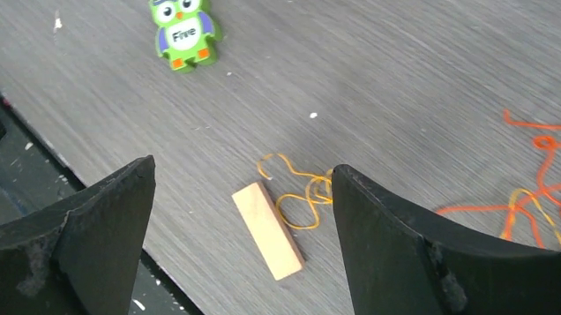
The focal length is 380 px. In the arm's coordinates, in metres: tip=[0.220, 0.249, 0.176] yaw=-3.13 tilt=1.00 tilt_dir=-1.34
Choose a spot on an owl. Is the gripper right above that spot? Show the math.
Owl: pixel (183, 26)
Where the gripper would land: (309, 164)
Gap right in the picture ≈ -0.102 m
Gap up in the picture ≈ 0.115 m
Picture right, in the arm's axes = (cos(yaw), sin(yaw)) = (cos(-3.13), sin(-3.13)) = (-1.000, -0.012)
Picture up, in the arm's axes = (-sin(yaw), cos(yaw)) = (0.012, -1.000)
Move = gap right · picture right + gap up · picture up = -0.102 · (-1.000, -0.012) + 0.115 · (0.012, -1.000) = (0.103, -0.114) m
Target = tip + move = (0.220, 0.249) + (0.103, -0.114) = (0.323, 0.135) m
Length of the move = √(0.103² + (-0.114)²) = 0.154 m
Lined up (within 0.02 m)? 0.154 ≥ 0.02, so no
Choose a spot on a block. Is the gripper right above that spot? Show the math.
Block: pixel (268, 231)
Where the gripper would land: (309, 164)
Gap right in the picture ≈ -0.030 m
Gap up in the picture ≈ -0.053 m
Picture right, in the arm's axes = (cos(yaw), sin(yaw)) = (cos(-3.13), sin(-3.13)) = (-1.000, -0.012)
Picture up, in the arm's axes = (-sin(yaw), cos(yaw)) = (0.012, -1.000)
Move = gap right · picture right + gap up · picture up = -0.030 · (-1.000, -0.012) + (-0.053) · (0.012, -1.000) = (0.029, 0.053) m
Target = tip + move = (0.220, 0.249) + (0.029, 0.053) = (0.249, 0.302) m
Length of the move = √(0.029² + 0.053²) = 0.060 m
Lined up (within 0.02 m)? 0.060 ≥ 0.02, so no
